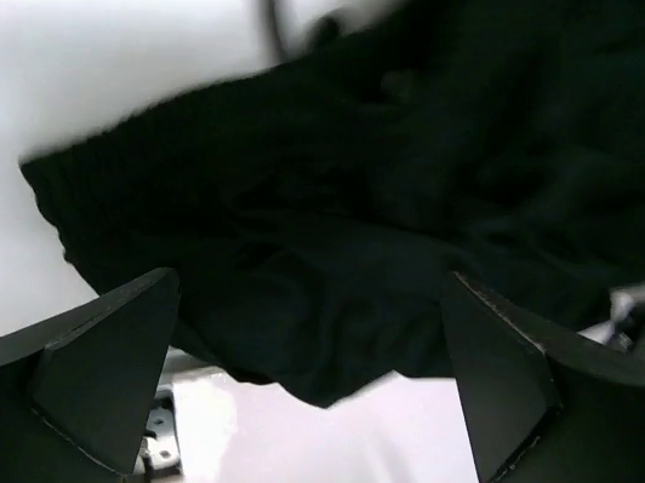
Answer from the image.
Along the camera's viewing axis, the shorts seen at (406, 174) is 23.2 centimetres out.
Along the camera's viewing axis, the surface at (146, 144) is 20.2 centimetres out.
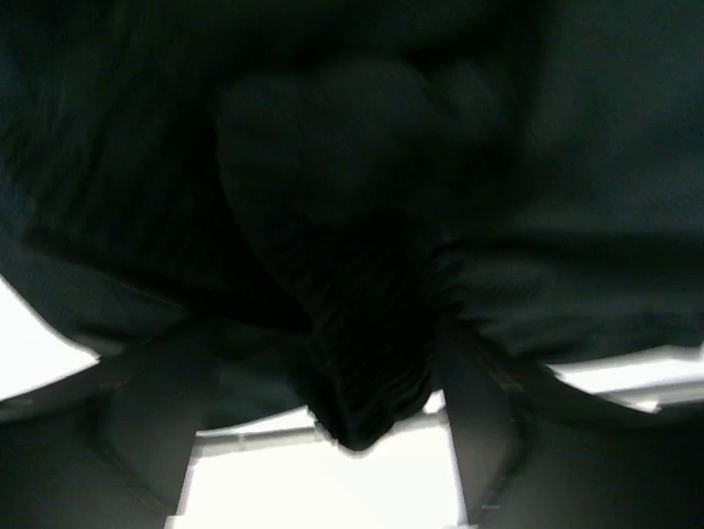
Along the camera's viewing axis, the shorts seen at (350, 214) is 12.4 centimetres out.
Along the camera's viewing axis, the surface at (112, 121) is 10.7 centimetres out.
